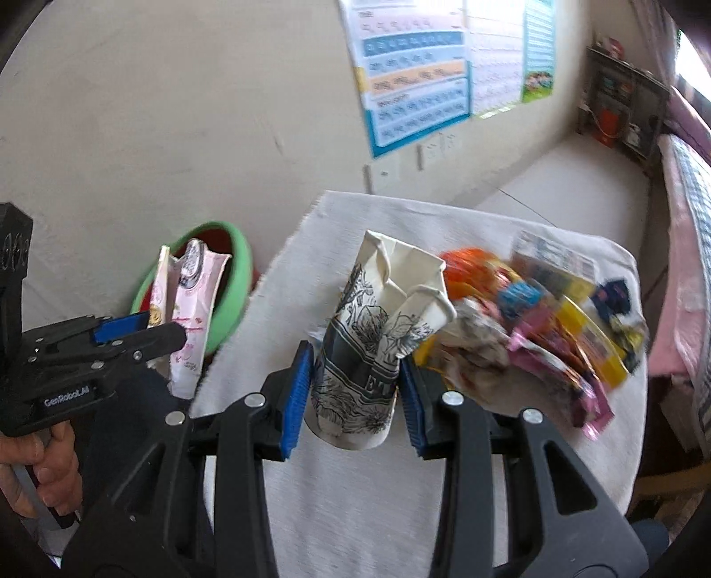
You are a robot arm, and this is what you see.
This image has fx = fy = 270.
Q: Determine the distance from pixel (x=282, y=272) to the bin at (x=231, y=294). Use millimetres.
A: Roughly 77 millimetres.
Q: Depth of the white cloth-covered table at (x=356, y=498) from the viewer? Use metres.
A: Roughly 0.192 metres.
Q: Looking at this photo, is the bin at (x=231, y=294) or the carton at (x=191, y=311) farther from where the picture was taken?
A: The bin.
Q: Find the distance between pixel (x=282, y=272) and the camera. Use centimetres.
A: Roughly 36.2 centimetres.
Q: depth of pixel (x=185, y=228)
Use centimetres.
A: Roughly 43.9 centimetres.
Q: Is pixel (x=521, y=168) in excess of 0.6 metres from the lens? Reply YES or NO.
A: YES.
